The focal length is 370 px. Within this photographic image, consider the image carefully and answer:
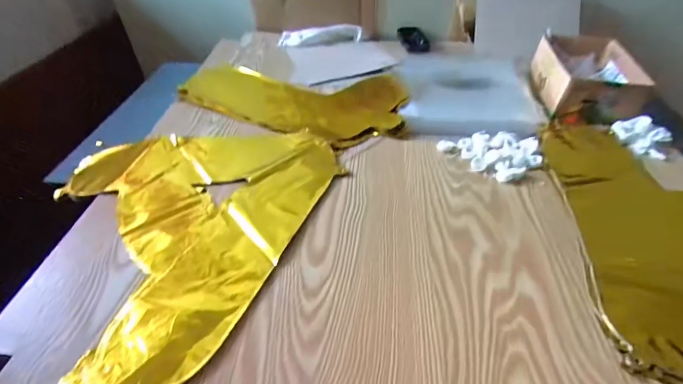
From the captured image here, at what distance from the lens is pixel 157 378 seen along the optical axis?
0.31 metres

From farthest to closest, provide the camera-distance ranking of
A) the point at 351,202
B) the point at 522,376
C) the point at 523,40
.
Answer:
the point at 523,40, the point at 351,202, the point at 522,376

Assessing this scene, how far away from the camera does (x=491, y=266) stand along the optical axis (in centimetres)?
40.1

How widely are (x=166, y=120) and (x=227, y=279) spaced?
1.185 ft

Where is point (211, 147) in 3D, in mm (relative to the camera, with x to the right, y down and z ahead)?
(-200, -69, 573)

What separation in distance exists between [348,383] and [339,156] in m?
0.31

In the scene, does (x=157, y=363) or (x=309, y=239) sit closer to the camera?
(x=157, y=363)

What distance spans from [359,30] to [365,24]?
0.078 feet

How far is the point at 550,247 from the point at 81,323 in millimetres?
492

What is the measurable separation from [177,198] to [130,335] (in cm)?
19.0

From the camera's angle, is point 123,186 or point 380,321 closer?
point 380,321

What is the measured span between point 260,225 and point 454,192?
0.836ft

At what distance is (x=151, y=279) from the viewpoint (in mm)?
388

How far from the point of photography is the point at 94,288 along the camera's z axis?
38.9 cm

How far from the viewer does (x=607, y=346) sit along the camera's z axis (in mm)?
335

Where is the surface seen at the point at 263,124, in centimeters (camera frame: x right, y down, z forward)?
(-12.9, -11.1, 61.4)

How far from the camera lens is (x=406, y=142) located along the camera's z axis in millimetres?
571

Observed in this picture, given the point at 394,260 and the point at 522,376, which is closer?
the point at 522,376

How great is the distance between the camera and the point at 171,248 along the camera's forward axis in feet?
1.38

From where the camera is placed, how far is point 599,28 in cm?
79.2

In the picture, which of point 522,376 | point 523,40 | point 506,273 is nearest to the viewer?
point 522,376

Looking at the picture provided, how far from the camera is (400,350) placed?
1.097 ft

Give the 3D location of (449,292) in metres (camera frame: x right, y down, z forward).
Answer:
(0.110, 0.102, 0.378)
